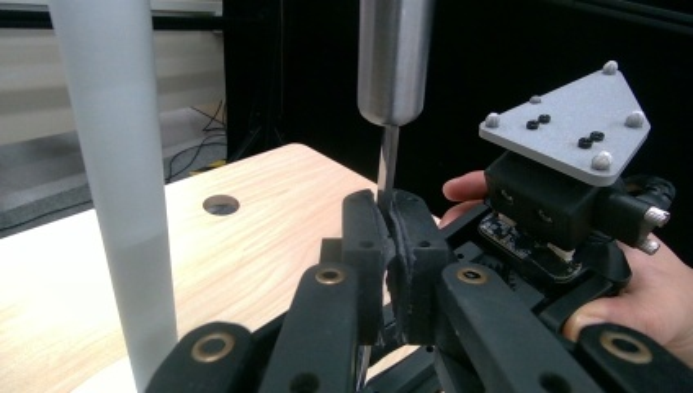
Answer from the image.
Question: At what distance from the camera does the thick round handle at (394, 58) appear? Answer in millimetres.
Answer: 81 millimetres

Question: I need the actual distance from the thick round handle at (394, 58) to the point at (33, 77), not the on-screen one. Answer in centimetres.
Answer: 150.9 centimetres

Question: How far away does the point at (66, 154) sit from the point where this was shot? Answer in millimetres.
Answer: 1596 millimetres

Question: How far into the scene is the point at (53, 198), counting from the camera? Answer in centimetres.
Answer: 137.6 centimetres

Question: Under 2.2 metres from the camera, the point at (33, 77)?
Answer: Yes

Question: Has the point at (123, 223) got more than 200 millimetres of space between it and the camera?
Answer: No

